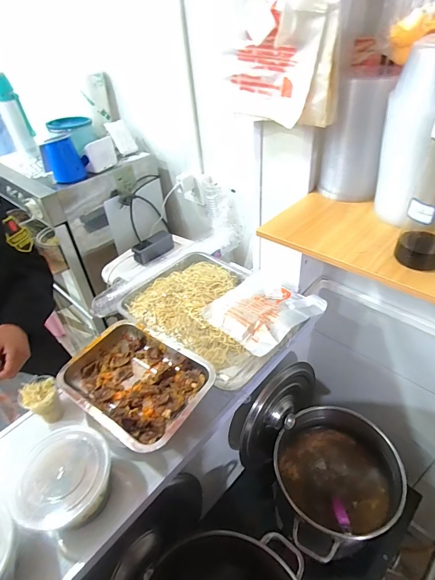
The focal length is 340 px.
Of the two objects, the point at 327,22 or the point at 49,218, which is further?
the point at 49,218

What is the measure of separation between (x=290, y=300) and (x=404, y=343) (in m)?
0.342

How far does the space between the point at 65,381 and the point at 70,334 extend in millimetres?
1292

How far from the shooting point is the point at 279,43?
1.696 ft

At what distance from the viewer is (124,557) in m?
0.624

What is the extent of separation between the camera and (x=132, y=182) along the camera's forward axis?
108.8 cm

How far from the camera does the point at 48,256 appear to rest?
5.228 ft

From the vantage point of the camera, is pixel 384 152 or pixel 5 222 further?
pixel 5 222

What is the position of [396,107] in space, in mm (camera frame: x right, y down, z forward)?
(250, -255, 473)

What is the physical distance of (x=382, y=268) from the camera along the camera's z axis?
473mm

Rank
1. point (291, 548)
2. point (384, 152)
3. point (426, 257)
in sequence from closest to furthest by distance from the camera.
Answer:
point (426, 257), point (384, 152), point (291, 548)

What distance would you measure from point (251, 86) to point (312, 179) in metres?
0.200

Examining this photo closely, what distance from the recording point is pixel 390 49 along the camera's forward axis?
49.7cm

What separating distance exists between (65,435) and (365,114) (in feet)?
2.298

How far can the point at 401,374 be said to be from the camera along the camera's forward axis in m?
0.911

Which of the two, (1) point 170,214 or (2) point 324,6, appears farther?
(1) point 170,214

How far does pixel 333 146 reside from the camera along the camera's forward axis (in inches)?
23.87

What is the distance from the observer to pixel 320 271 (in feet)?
2.984

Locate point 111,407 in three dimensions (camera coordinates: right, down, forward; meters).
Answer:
(-0.185, 0.205, 0.590)

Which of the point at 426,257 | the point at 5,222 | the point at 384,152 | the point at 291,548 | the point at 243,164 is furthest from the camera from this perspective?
the point at 243,164

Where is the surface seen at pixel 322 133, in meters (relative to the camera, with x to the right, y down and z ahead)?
(0.186, -0.278, 0.599)

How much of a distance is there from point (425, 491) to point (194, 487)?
83.2 centimetres

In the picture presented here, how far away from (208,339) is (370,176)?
44.4 centimetres
